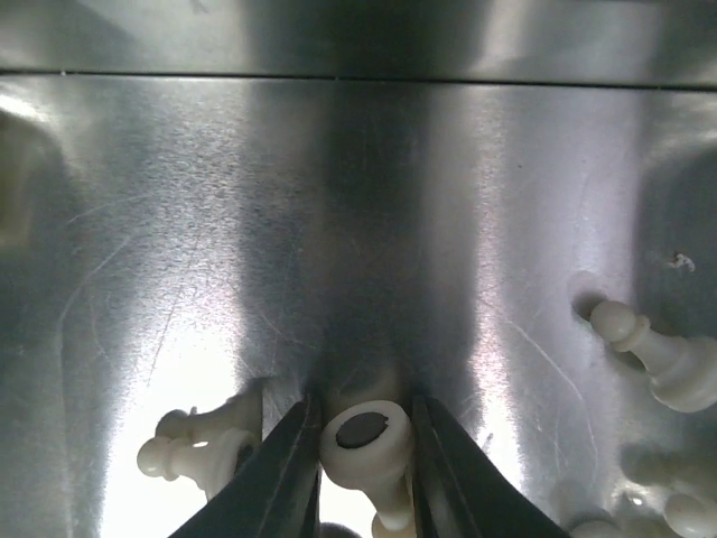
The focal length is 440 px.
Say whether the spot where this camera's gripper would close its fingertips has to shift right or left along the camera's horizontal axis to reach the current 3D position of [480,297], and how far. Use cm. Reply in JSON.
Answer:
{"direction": "right", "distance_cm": 2.4}

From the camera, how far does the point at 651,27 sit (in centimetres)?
7.6

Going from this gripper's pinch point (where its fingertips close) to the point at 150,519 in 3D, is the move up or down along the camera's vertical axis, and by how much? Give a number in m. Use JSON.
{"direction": "down", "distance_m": 0.024}

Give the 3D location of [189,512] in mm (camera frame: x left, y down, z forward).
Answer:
(38, 56, 100)

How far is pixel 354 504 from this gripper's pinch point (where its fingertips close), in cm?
2.1

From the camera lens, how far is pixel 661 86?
0.084m

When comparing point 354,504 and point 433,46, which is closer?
point 433,46

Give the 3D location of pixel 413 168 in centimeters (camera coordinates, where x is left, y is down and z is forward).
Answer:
(-1.2, -2.0, 8.8)

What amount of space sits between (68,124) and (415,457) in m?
0.097

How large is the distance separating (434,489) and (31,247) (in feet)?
0.304

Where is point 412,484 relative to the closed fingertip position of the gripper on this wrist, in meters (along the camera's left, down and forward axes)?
(-0.010, 0.012, -0.003)

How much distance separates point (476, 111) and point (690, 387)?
6.7 cm

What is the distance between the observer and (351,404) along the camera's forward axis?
0.096 m

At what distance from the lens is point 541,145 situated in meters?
0.087

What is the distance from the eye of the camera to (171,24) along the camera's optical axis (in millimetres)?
77

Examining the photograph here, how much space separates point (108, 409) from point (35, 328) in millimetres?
23

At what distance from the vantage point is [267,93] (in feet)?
0.280

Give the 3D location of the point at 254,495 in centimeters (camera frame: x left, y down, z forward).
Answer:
(1.3, 2.9, 5.6)

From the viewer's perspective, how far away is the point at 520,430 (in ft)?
0.318

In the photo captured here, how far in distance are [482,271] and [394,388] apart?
1.23 inches

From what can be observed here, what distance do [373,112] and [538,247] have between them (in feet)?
0.143

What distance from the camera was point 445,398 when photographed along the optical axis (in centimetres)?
9.6

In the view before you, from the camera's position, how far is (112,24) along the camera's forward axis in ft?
0.252
